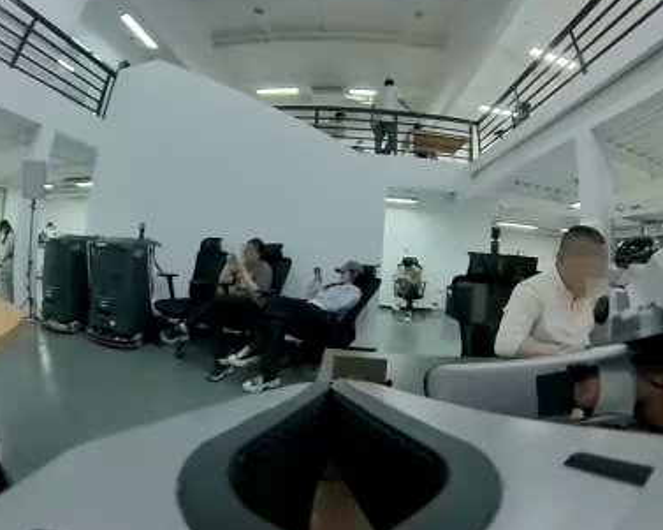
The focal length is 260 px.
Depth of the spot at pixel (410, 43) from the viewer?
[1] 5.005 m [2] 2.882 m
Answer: 1
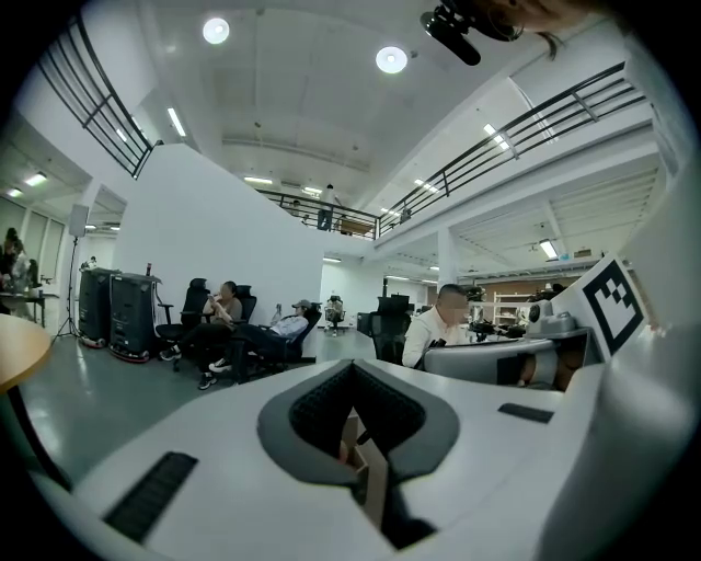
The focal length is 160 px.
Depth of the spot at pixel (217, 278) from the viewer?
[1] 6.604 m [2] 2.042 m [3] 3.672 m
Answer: 2
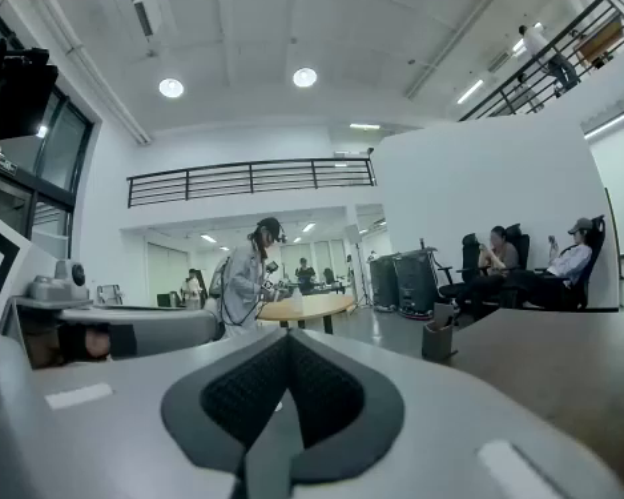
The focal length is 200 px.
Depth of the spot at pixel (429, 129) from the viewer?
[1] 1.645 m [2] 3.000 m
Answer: 2
